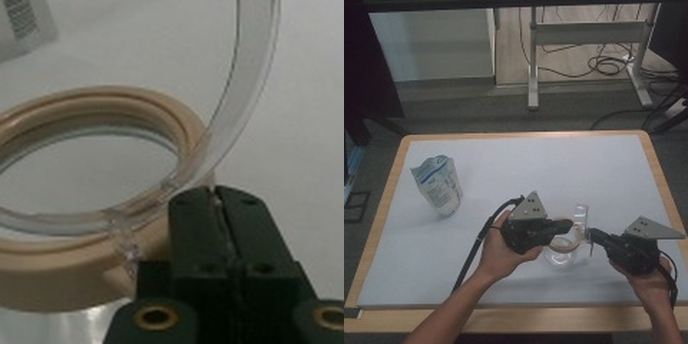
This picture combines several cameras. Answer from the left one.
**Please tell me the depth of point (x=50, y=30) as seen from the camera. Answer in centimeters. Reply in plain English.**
The range from the camera to point (x=50, y=30) is 42.7 cm.

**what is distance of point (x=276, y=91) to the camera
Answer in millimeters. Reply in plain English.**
Measured from the camera, point (x=276, y=91) is 336 mm away.

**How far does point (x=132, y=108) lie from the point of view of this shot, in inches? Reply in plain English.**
The depth of point (x=132, y=108) is 6.7 in.

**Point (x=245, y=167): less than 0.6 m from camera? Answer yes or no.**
yes

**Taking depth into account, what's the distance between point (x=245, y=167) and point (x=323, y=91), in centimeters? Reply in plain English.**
Point (x=245, y=167) and point (x=323, y=91) are 8.5 cm apart.

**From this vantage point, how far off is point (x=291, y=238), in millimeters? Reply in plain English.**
From the viewpoint of this photo, point (x=291, y=238) is 240 mm away.

